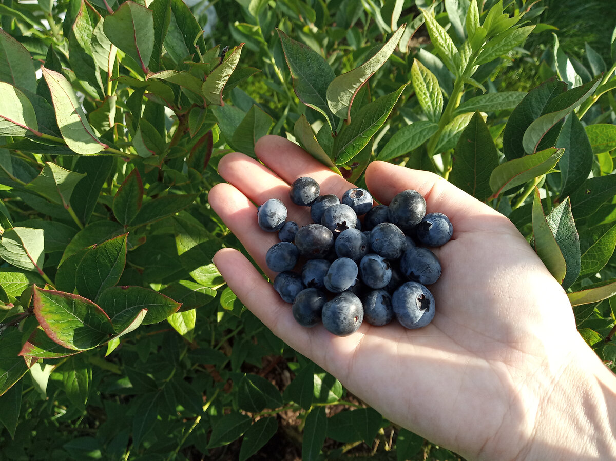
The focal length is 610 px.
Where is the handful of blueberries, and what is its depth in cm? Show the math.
Position in the image: (355, 258)
Endpoints: (259, 225), (440, 271)
Size in pixels = sqrt((440 - 259)^2 + (271 - 225)^2) = 187 px
True size ≈ 8.0 cm
Distance = focal length * true size / size in pixels = 610 * 8.0 / 187 = 26.1 cm
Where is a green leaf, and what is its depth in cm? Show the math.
Position in the image: (309, 76)
Endpoints: (278, 29), (335, 128)
Size in pixels = sqrt((335 - 278)^2 + (128 - 29)^2) = 114 px
True size ≈ 4.5 cm
Distance = focal length * true size / size in pixels = 610 * 4.5 / 114 = 24.1 cm
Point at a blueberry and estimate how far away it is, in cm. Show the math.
Position in the image: (413, 305)
Endpoints: (405, 283), (421, 326)
Size in pixels = sqrt((421 - 405)^2 + (326 - 283)^2) = 46 px
True size ≈ 1.9 cm
Distance = focal length * true size / size in pixels = 610 * 1.9 / 46 = 25.2 cm
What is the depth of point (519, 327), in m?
0.235
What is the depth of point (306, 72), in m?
0.235
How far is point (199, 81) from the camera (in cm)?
21.6
